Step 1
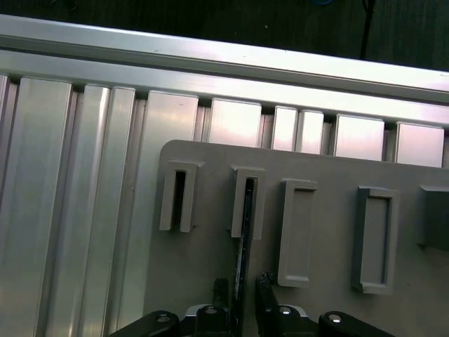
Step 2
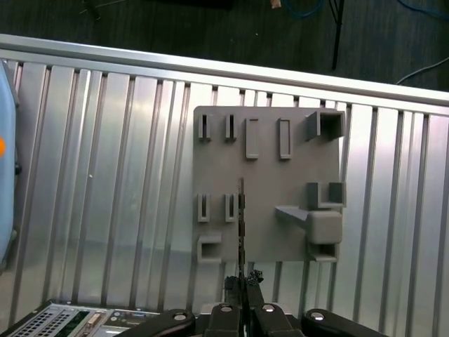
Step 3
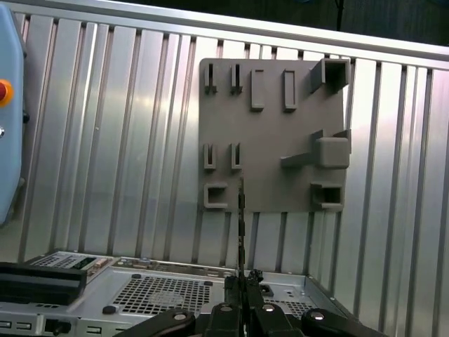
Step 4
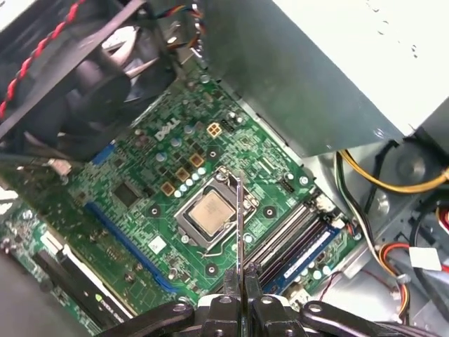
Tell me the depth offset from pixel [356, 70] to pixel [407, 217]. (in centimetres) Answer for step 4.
About 14.8 centimeters.
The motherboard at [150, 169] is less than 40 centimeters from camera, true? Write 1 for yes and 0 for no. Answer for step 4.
1
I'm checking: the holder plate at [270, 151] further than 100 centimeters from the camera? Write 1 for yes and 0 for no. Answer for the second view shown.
0
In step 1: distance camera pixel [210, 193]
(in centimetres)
It's roughly 16.3 centimeters from the lens.
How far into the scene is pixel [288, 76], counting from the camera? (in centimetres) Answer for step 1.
Approximately 17.5 centimeters.
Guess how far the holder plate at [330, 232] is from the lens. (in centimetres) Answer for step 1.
Its depth is about 16.4 centimeters.
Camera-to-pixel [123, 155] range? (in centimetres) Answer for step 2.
Maybe 38.7 centimeters.
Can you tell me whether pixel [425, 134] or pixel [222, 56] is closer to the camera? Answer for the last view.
Going with pixel [222, 56].
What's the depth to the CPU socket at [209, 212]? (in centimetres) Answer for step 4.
The camera is 25.1 centimeters from the CPU socket at [209, 212].
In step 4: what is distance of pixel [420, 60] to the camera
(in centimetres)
Around 11.9 centimeters.
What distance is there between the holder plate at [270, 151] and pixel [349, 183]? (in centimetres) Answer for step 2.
Best guess: 12.5 centimeters.
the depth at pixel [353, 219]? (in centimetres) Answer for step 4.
Looks like 25.9 centimeters.
